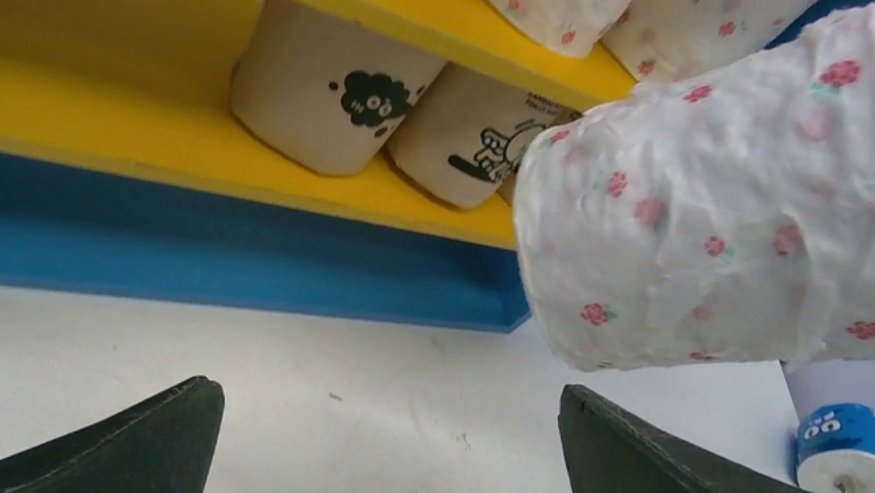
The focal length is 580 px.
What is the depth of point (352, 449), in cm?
46.0
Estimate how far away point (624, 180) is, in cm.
19.1
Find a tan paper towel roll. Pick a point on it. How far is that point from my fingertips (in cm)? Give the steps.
Where the fingertips would meet: at (387, 394), depth ≈ 14.9 cm
Tan paper towel roll: at (329, 81), depth ≈ 32.6 cm
Forward = object depth - fingertip depth = 32.6 - 14.9 = 17.7 cm
Right of the fingertips ≈ -3.9 cm
Down from the fingertips ≈ -15.7 cm
Total distance = √(forward² + right² + down²) = √(17.7² + (-3.9)² + (-15.7)²) = 24.0 cm
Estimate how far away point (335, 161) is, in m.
0.373
